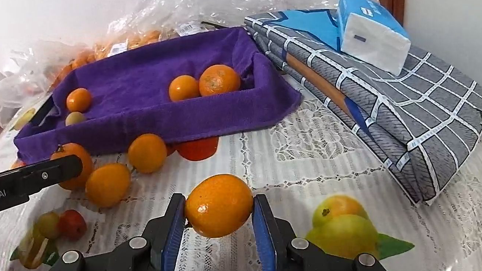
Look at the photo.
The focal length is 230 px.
Would sliding the small orange at x=219, y=205 a little leftward in the image bring it nearer to the tissue pack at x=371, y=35?

No.

Scrolling through this picture from its upper end, which of the small orange at x=219, y=205 or the tissue pack do you come across first?

The tissue pack.

If the tissue pack drifted to the right in the image, would it gain clearance from the small orange at x=219, y=205?

Yes.

In a depth map coloured red for near and blue for far, would the small orange at x=219, y=205 be redder than the tissue pack?

Yes.

